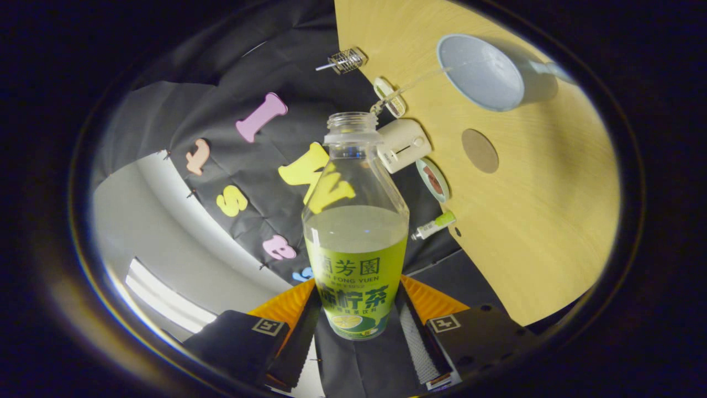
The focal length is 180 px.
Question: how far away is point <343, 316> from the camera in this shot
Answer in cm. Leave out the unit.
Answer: 9.8

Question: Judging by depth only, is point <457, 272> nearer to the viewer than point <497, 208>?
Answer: No

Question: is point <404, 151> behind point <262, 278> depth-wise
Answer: No

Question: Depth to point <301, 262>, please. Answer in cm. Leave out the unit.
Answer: 120.3

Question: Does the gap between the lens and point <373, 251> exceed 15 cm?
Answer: No

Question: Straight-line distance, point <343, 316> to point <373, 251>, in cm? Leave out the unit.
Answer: 6.8

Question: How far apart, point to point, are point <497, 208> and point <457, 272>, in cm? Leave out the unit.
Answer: 82.2

